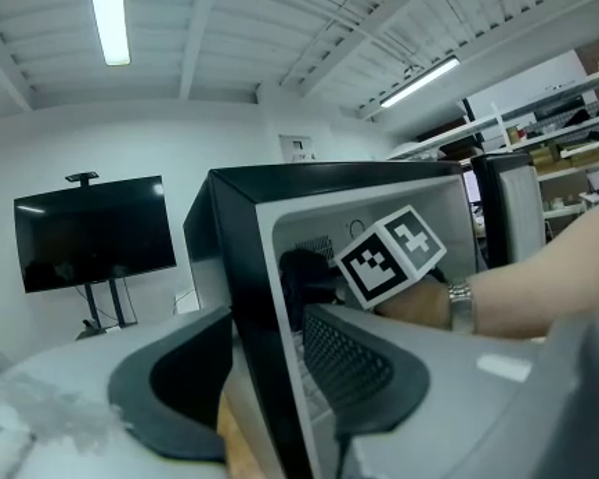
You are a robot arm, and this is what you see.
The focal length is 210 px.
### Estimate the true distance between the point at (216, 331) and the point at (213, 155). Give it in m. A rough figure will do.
about 2.2 meters

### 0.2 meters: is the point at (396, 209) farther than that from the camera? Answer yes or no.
yes

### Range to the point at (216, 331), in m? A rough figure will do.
about 0.1 meters

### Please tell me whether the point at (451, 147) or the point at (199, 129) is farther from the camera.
the point at (451, 147)

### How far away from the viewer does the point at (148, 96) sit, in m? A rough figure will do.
about 1.5 meters

